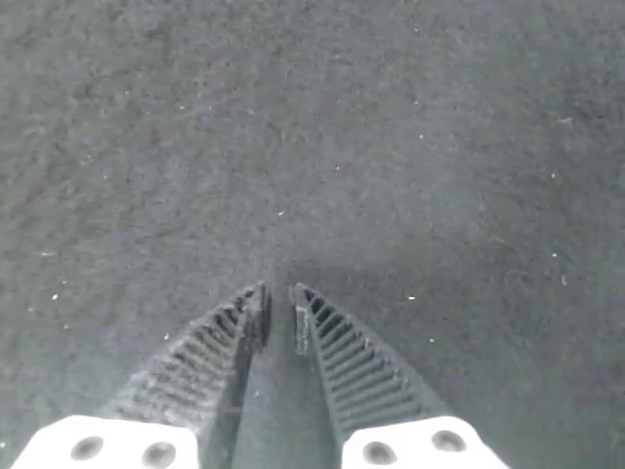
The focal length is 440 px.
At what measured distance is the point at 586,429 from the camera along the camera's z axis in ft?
0.44

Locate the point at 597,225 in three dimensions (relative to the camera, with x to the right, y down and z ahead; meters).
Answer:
(0.090, -0.002, 0.137)

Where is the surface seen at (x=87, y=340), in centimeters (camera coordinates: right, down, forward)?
(-6.5, 3.3, 13.2)

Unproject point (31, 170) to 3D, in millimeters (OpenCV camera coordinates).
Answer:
(-84, -18, 136)

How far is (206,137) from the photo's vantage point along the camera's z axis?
0.14 meters

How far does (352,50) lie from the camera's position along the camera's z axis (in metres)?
0.14

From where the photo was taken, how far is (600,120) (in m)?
0.14

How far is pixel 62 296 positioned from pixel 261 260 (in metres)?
0.06

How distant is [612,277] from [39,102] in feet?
0.60

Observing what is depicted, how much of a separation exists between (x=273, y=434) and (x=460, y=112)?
0.365 feet

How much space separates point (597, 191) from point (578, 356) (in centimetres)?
5.1

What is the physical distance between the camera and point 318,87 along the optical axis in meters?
0.14

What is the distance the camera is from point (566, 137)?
0.14m

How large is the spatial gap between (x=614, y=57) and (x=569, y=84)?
0.057 feet

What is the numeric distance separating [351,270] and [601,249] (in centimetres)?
7.7

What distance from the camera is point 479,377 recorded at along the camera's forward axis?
0.13 meters

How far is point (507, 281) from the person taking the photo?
0.447 feet

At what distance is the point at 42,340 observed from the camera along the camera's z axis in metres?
0.13
